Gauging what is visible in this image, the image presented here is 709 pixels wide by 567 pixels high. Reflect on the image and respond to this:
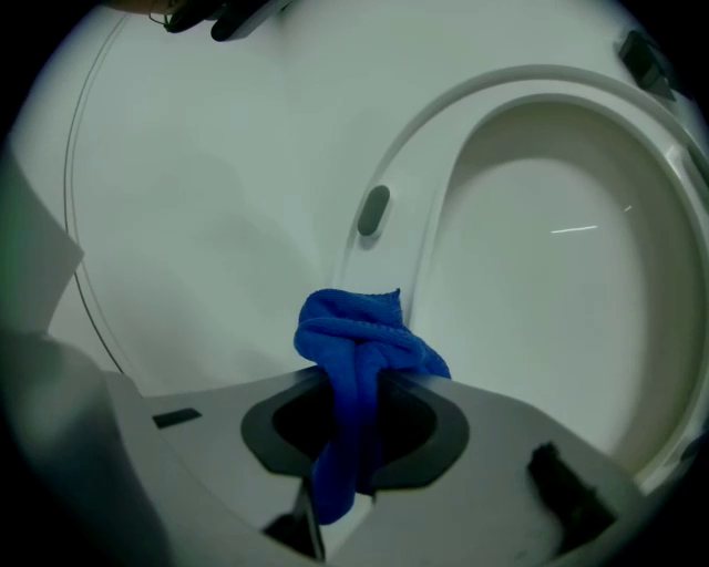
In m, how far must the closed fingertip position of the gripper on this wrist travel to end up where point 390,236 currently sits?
0.096

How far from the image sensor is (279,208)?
513mm

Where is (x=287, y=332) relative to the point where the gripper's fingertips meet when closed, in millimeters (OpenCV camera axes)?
(-220, 111, 413)

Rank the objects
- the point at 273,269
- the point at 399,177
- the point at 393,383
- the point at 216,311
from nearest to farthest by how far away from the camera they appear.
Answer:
1. the point at 393,383
2. the point at 399,177
3. the point at 216,311
4. the point at 273,269

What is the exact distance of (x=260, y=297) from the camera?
0.460 meters

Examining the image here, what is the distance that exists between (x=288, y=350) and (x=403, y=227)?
0.552 metres

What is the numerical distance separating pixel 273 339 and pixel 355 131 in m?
0.662

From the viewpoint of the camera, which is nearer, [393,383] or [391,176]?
[393,383]

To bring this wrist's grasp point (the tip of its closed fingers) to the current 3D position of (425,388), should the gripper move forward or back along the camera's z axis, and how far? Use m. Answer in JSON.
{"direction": "back", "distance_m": 0.042}

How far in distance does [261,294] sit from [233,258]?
0.132 meters

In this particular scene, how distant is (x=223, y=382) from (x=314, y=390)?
49.4cm

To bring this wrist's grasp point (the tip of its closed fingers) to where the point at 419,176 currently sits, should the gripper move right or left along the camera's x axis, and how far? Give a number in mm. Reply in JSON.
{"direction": "right", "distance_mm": 50}

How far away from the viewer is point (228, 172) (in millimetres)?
370

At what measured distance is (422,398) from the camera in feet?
0.196

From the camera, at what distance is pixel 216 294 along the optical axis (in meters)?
0.363

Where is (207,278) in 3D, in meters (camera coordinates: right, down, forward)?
(-0.380, -0.012, 0.346)

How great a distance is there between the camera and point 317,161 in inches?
18.89

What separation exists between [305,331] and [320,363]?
2.2 centimetres

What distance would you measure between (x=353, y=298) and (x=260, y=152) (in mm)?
653

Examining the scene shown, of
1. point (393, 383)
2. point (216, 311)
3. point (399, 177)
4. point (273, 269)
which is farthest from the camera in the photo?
point (273, 269)

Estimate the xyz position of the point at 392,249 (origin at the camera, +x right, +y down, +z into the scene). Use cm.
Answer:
(2.8, -2.5, 12.3)

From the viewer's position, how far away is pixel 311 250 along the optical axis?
1.959 feet

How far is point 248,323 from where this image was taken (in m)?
0.424

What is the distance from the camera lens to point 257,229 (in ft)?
1.493

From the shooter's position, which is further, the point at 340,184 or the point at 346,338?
the point at 340,184

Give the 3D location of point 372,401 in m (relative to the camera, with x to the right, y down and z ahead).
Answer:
(0.010, 0.068, 0.085)

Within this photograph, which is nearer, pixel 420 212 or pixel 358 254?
pixel 420 212
